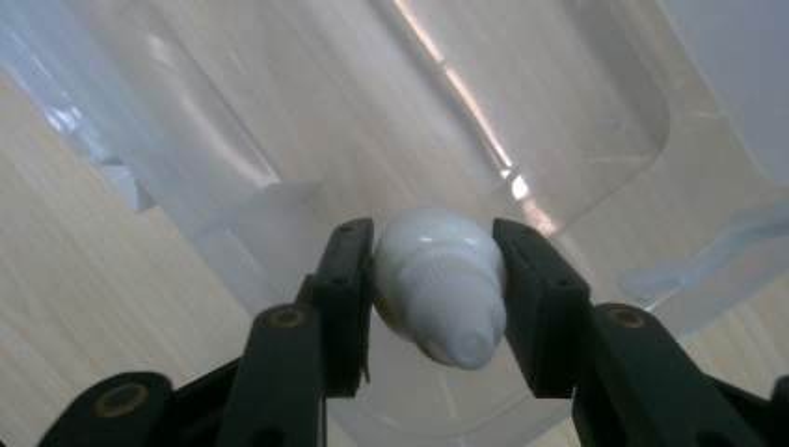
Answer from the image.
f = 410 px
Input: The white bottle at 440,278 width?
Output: I'd estimate 2.8 centimeters.
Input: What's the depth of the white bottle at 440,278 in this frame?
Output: Estimated at 7.7 centimeters.
